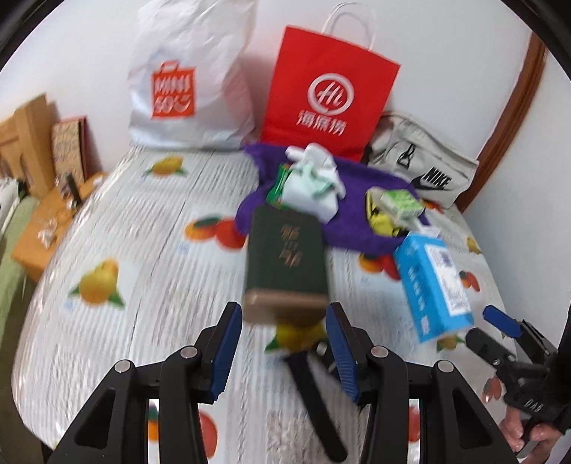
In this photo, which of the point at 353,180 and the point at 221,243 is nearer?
the point at 221,243

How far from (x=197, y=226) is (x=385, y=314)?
0.277m

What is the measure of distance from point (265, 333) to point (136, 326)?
138 mm

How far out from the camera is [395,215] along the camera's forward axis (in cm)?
35.8

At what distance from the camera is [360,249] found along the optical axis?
0.326 metres

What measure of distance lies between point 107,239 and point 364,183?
47.9 cm

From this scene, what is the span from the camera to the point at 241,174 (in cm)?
39.3

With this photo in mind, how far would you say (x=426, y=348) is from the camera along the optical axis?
0.248 m

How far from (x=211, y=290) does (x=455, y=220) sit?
641 mm

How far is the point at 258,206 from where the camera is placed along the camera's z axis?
0.259 meters

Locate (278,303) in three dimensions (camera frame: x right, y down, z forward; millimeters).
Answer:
(-6, 60, 189)

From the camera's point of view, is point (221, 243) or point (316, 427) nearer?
point (316, 427)

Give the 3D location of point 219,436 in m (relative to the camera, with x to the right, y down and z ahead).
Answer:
(-0.059, 0.180, 0.138)

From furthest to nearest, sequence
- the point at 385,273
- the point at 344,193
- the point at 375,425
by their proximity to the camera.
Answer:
the point at 344,193, the point at 385,273, the point at 375,425

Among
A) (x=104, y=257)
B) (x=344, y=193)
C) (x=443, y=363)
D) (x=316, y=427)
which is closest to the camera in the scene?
(x=443, y=363)

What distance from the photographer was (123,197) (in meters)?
0.294

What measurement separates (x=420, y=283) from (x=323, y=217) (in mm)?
173

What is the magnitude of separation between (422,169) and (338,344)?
0.519 metres

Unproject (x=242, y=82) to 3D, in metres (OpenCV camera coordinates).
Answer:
(-0.077, -0.275, 0.353)

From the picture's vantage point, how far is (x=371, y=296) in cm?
28.8

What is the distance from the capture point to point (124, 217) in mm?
271

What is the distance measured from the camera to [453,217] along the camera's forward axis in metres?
0.543

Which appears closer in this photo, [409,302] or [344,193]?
[409,302]
